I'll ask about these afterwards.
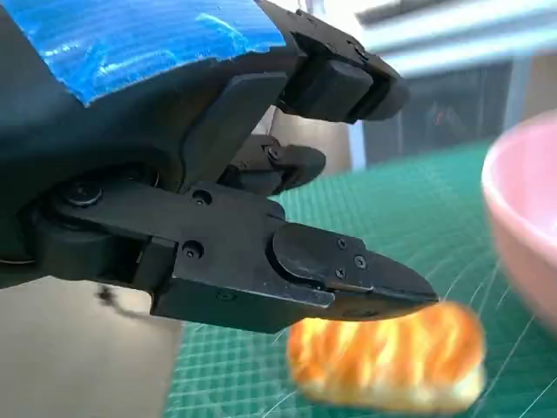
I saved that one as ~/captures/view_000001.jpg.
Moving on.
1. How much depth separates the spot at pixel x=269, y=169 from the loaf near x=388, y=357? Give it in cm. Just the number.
4.5
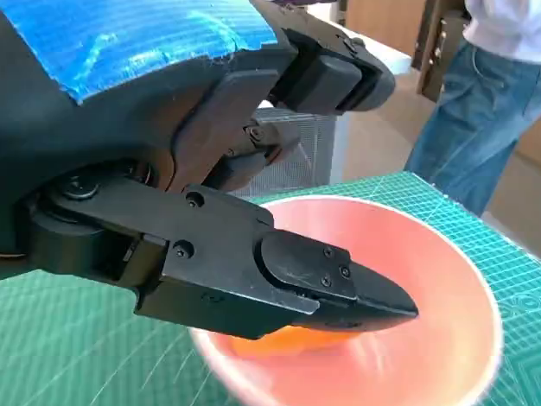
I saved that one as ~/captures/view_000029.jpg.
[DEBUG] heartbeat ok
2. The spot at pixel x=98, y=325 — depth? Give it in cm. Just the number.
30.2
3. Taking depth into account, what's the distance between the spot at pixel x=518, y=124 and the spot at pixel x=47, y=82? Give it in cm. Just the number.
103.4
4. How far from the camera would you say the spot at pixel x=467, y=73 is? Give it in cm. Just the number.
85.9
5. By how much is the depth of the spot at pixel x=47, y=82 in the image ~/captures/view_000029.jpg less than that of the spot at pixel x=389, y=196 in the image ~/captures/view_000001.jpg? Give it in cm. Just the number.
30.8
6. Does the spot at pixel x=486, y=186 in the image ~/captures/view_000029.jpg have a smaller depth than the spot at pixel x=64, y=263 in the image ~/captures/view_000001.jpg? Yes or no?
no
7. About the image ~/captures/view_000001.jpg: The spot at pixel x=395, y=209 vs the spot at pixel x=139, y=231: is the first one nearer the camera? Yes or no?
no
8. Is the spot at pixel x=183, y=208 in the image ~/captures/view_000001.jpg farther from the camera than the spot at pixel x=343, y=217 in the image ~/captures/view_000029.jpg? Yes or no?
no
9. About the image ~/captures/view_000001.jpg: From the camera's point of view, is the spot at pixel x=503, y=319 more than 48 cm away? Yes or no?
no
